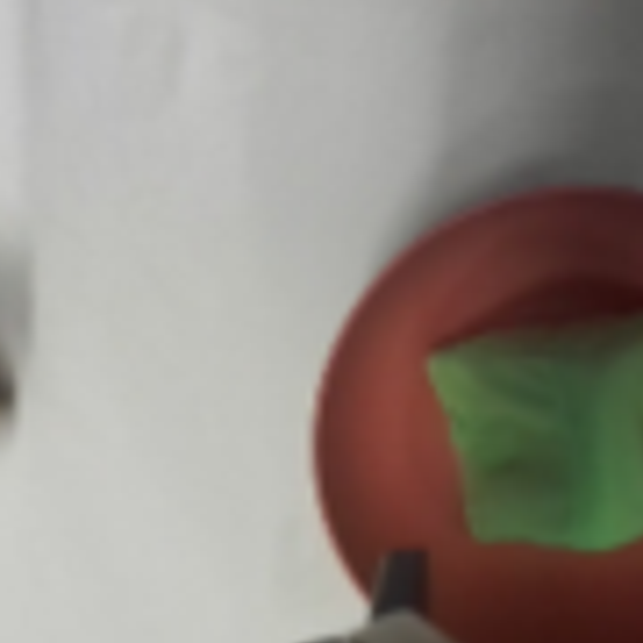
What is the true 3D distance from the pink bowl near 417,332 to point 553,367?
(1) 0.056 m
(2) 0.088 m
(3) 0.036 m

1

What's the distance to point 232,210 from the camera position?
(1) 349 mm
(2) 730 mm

1

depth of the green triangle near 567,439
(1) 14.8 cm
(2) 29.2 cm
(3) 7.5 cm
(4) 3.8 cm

2

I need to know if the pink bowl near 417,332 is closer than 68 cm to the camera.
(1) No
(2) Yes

2

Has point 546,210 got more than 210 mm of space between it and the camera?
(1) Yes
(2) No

1

